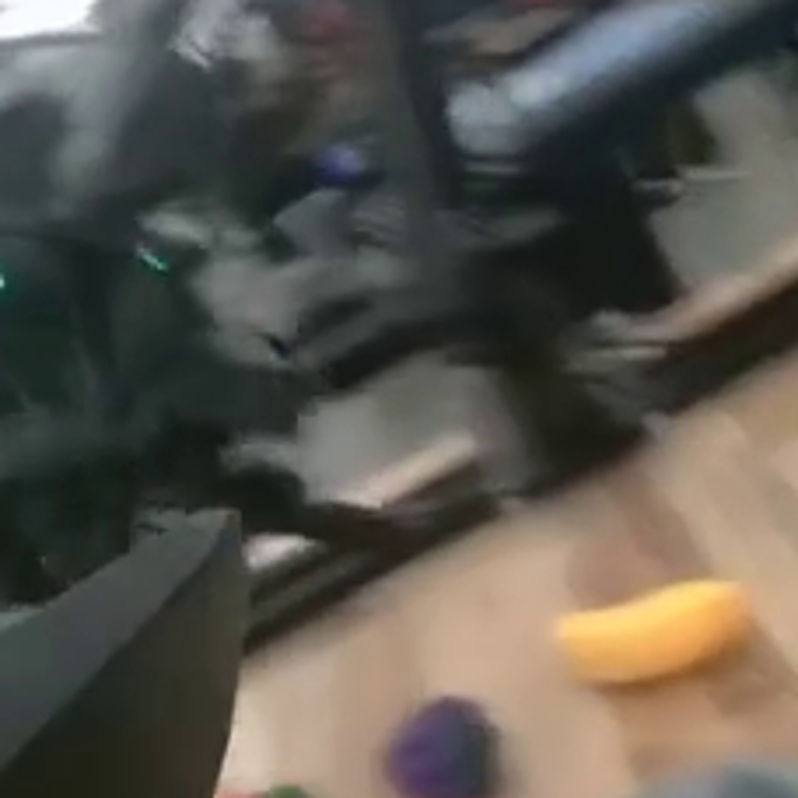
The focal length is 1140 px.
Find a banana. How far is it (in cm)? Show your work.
Pixel: (652, 638)
Endpoints: (570, 659), (748, 608)
Apparent size = sqrt((748 - 570)^2 + (659 - 608)^2) = 185 px
Actual size ≈ 8.5 cm
Depth = focal length * actual size / apparent size = 1140 * 8.5 / 185 = 52.4 cm
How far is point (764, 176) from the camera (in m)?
3.596
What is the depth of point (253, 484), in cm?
58.3
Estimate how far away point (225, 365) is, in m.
0.539
